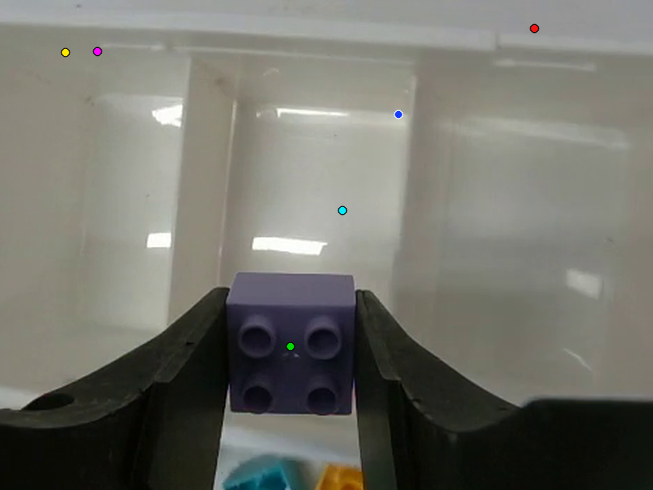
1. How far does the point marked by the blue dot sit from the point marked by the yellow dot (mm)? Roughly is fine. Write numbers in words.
one hundred forty-nine millimetres
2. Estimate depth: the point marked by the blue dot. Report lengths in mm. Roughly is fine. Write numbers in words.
two hundred sixty-five millimetres
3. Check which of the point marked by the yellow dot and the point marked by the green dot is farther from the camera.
the point marked by the yellow dot
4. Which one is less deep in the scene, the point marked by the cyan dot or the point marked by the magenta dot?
the point marked by the magenta dot
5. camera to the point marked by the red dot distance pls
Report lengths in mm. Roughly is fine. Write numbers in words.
two hundred fifty-seven millimetres
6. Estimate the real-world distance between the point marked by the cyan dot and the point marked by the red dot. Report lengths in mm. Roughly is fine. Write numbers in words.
one hundred twenty-four millimetres
